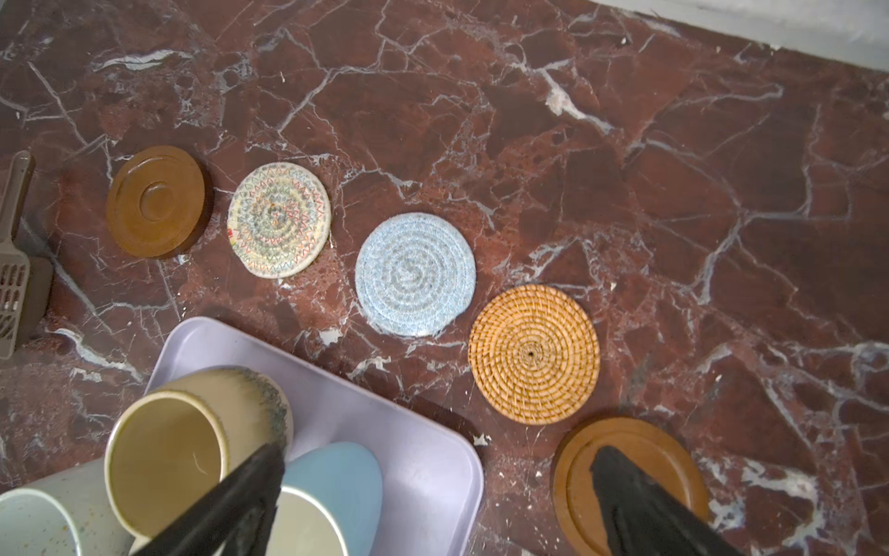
Shift needed to aim at the amber coaster at x=159, y=205, excluding any forward motion? I need it in centimetres. Answer in a sentence.
To face the amber coaster at x=159, y=205 head-on, the hand should translate 27.3cm left and 0.7cm up.

how far away is the grey-blue coaster at x=415, y=269 from the camera in this shot
I need it in centimetres. Answer in a sentence.
The camera is separated from the grey-blue coaster at x=415, y=269 by 28.2cm.

What's the remaining forward stroke to the rattan coaster at x=532, y=340? I need it in centimetres. Answer in a sentence.
Along where the gripper points, the separation between its tips and the rattan coaster at x=532, y=340 is 15.2cm.

How far across, left or right, is the beige-yellow cup at x=196, y=427 from the jaws? I need it in centimetres. Answer in a sentence.
The sideways correction needed to align the end effector with the beige-yellow cup at x=196, y=427 is 18.4cm left.

Which direction and how far sideways to align the fingertips with the amber-brown coaster at x=646, y=445? I need it in centimetres. Answer in a sentence.
To line the gripper up with the amber-brown coaster at x=646, y=445, it needs to move 16.6cm right.

